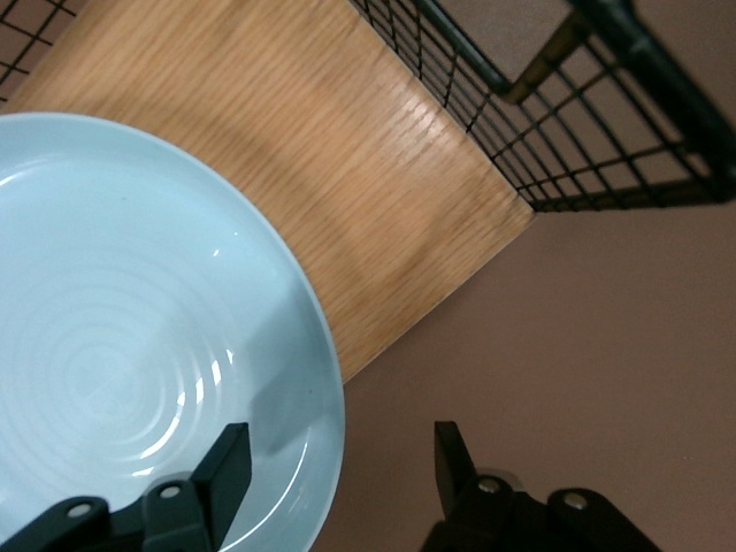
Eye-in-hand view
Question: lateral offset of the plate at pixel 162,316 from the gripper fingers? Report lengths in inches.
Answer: 2.4 to the left

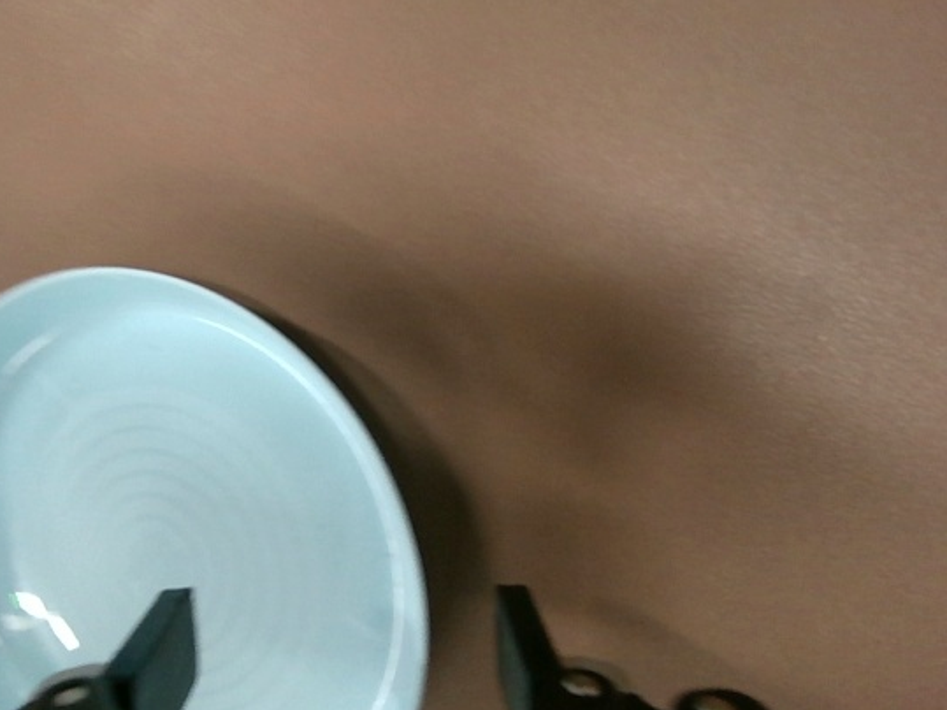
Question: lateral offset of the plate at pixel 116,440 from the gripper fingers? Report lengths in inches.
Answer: 2.9 to the left

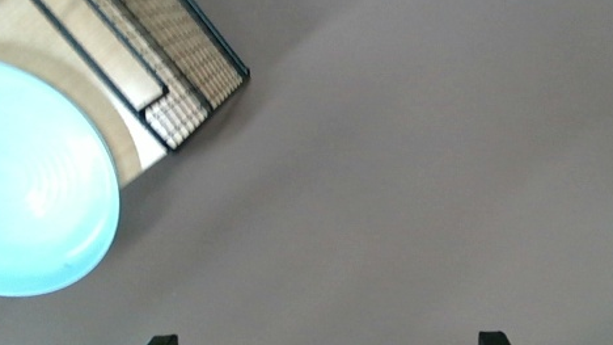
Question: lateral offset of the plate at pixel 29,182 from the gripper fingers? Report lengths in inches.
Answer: 9.4 to the left

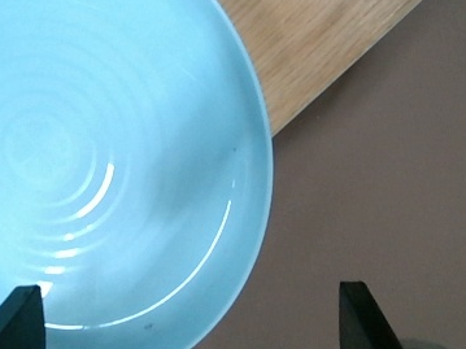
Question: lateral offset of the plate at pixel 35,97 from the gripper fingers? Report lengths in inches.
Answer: 2.4 to the left

